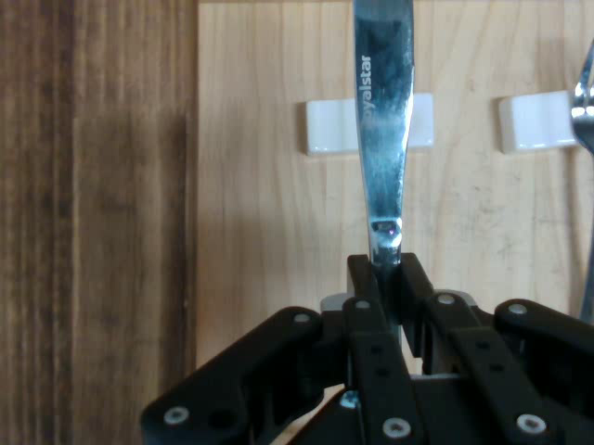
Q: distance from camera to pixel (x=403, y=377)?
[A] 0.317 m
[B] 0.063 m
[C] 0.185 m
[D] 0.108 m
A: D
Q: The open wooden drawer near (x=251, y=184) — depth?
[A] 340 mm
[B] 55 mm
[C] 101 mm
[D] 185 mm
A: A
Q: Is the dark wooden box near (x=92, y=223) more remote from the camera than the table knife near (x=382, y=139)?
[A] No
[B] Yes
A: B
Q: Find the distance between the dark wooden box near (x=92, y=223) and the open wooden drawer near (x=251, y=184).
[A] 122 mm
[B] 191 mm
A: A
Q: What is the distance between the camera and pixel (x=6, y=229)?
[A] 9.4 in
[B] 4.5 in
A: A
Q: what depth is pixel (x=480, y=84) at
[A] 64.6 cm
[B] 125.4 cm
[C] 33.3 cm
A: C
